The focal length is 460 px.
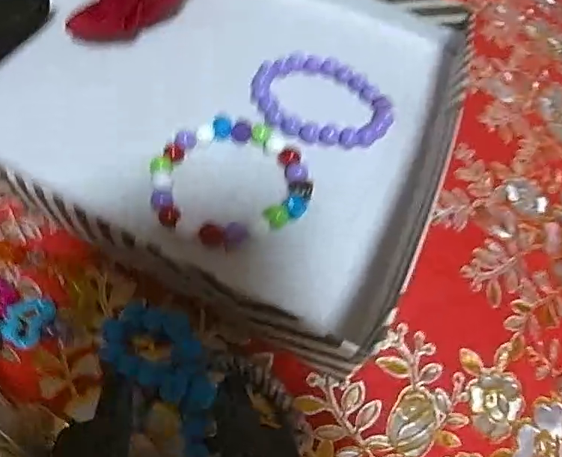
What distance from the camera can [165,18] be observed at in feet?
0.863

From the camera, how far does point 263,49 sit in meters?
0.249

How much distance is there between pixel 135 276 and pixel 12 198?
3.01 inches

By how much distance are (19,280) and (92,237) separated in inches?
1.62

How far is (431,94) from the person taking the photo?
0.794 ft

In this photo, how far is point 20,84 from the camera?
8.94 inches

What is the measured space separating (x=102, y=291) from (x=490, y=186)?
18.9 cm

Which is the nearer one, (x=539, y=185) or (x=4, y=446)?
(x=4, y=446)

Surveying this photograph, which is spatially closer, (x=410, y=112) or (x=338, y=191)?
(x=338, y=191)

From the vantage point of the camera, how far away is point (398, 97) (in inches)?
9.36

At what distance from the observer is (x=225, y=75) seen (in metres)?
0.235

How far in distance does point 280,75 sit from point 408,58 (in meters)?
0.084

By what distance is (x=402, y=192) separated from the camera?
0.203 m

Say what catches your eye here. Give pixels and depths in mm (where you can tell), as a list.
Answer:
- blue scrunchie [158,349]: 155 mm
- purple bead bracelet [322,100]
- multicoloured bead bracelet [230,177]

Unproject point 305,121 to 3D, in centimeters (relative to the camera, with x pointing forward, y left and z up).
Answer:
(22.0, -1.3, 5.2)

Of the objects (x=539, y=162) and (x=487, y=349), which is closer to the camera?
(x=487, y=349)

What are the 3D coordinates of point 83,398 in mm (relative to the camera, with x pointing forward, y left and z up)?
(145, 69, -61)

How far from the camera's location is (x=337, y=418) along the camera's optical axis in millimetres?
153
